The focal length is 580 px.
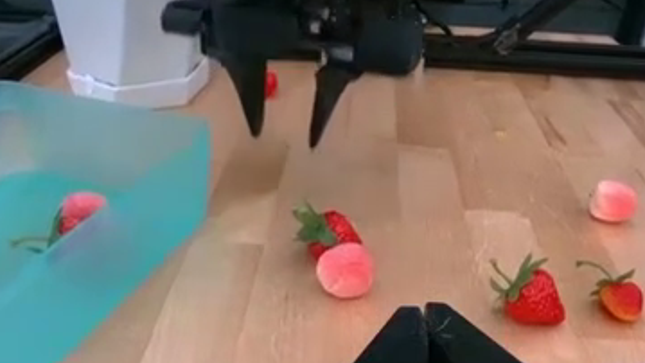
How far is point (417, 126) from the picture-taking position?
558 millimetres

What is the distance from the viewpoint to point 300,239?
0.373m

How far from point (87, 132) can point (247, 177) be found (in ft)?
0.389

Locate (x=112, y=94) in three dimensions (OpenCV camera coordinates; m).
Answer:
(-0.191, -0.079, 0.559)

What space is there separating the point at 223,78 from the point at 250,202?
0.257 meters

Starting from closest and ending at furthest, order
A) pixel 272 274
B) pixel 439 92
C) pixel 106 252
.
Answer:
1. pixel 106 252
2. pixel 272 274
3. pixel 439 92

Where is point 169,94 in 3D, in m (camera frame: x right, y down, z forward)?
(-0.143, -0.081, 0.572)

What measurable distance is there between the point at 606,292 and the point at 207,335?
234mm

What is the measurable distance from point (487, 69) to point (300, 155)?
0.308 metres

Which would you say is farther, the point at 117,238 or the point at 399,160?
the point at 399,160

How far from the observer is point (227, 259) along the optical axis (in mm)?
378

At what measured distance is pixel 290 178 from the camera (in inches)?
18.40

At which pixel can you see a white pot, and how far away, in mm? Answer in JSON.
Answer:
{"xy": [126, 6], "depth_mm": 514}

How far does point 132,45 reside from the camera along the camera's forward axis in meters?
0.536

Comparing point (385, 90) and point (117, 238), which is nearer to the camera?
point (117, 238)

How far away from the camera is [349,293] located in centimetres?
34.0

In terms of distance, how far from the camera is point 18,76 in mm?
636

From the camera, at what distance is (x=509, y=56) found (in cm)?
68.9
